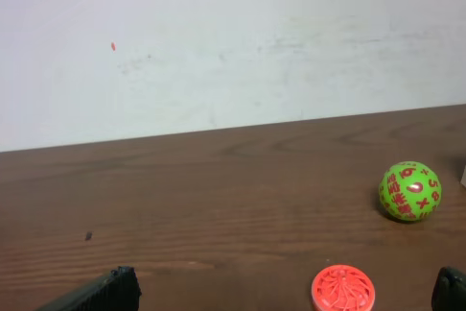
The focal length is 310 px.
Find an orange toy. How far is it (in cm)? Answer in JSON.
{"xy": [342, 287], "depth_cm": 26.0}
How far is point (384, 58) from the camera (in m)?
0.559
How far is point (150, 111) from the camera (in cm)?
56.8
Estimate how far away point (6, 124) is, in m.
0.553
